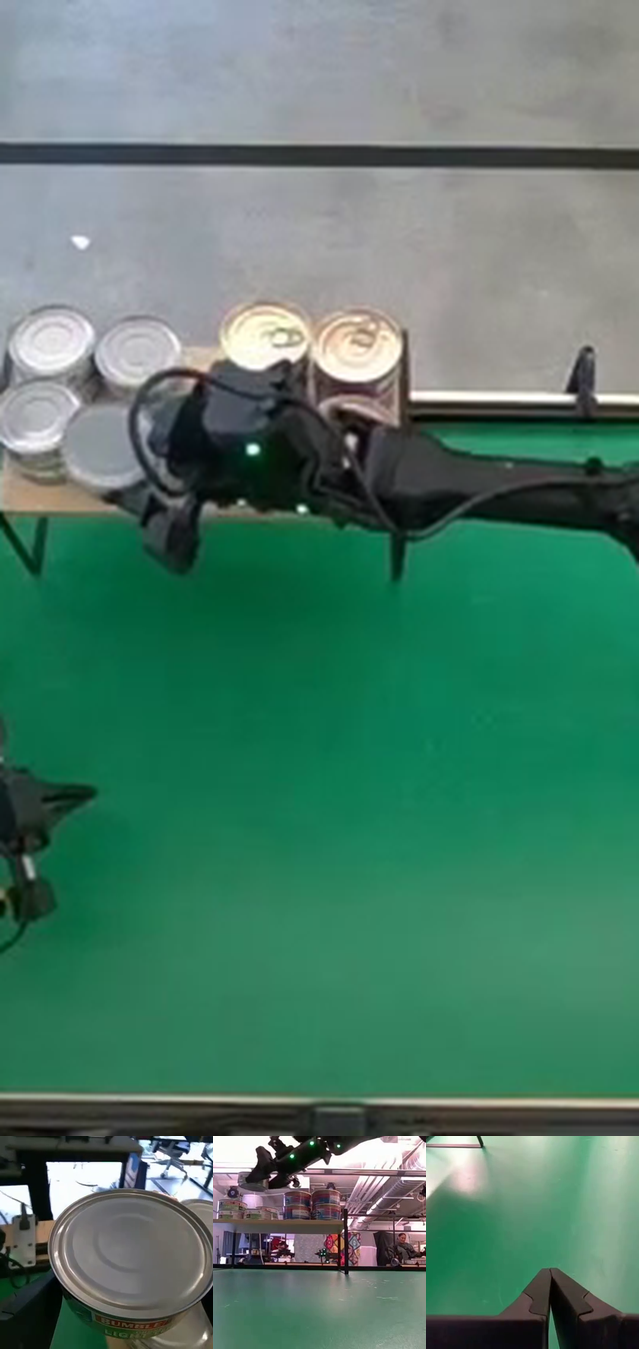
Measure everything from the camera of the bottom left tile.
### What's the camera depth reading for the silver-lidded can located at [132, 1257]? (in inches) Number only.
3.5

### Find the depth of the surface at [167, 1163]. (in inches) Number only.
123.5

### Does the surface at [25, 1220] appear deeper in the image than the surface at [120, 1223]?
Yep

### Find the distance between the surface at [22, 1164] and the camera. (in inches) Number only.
26.2

